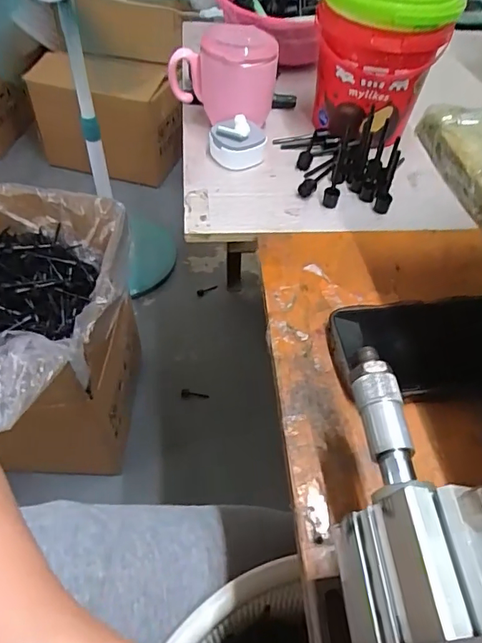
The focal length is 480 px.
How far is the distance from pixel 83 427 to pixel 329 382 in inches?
23.45

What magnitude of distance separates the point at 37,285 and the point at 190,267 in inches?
23.08

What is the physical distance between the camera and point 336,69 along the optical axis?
471 millimetres

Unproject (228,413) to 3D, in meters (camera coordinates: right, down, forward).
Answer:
(-0.028, 0.205, 1.092)

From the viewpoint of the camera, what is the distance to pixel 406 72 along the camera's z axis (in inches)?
17.86

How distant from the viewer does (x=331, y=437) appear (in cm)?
31.2

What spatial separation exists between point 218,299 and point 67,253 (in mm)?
502

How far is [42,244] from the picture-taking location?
2.922 ft

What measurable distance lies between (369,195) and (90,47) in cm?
138.4

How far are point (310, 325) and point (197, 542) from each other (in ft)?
0.750

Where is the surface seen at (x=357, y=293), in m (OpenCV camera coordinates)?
(0.095, -0.023, 0.390)

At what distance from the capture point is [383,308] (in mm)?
367

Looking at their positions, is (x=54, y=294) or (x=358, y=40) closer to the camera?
(x=358, y=40)

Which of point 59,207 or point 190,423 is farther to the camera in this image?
point 190,423

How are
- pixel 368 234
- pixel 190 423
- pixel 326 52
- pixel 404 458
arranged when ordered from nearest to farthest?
pixel 404 458
pixel 368 234
pixel 326 52
pixel 190 423

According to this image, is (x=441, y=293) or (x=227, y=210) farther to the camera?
(x=227, y=210)

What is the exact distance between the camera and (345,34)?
17.47 inches

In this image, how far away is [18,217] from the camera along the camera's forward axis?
894mm

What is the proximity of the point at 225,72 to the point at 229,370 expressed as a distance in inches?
30.70

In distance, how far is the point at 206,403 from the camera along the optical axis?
1.121 metres

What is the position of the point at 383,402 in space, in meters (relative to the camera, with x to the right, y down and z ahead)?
(0.072, 0.041, 0.246)

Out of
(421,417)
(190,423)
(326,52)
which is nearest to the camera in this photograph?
(421,417)

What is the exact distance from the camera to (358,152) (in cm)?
48.9
